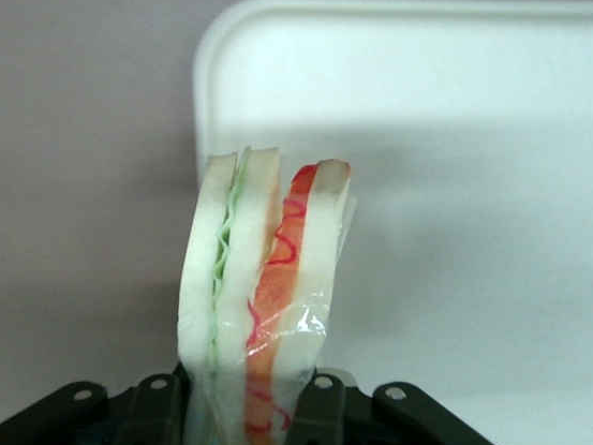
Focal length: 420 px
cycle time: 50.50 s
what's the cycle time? The cycle time is 50.50 s.
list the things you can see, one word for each sandwich, tray, gripper, table
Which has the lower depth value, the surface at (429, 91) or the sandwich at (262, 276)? The sandwich at (262, 276).
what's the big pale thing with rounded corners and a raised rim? a white tray
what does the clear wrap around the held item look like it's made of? It looks like thin, clear plastic film.
